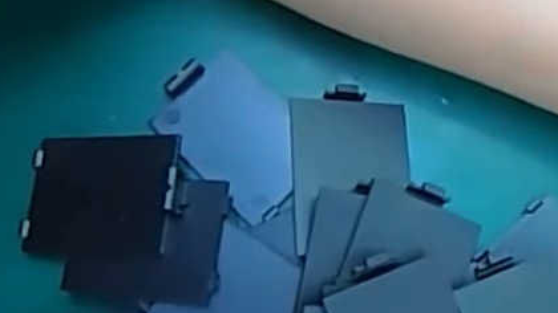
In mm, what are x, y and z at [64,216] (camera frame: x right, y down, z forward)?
(-80, 23, 320)

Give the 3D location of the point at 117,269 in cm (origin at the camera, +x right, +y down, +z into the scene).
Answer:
(-5.8, 4.1, 30.4)

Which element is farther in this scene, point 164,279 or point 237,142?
point 237,142

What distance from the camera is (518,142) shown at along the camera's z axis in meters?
0.31

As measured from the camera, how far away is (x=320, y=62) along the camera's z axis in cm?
32.8

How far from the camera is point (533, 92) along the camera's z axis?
292 millimetres

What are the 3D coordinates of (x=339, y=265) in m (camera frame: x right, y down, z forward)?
(0.021, 0.038, 0.285)

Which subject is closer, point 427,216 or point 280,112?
point 427,216

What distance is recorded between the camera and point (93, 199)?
12.48 inches

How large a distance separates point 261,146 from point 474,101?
87 millimetres

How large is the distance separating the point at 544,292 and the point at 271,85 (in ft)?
0.44

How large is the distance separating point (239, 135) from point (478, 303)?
0.377 ft

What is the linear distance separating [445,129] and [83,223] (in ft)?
0.47

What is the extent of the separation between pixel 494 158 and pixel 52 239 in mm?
171

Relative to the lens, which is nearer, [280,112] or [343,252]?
[343,252]

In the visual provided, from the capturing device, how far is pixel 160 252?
0.983ft

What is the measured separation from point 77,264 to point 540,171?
0.18 m

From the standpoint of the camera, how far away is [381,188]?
0.29 metres

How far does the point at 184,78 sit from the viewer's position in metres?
0.33

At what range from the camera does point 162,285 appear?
295 mm

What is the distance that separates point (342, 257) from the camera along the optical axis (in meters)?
0.29
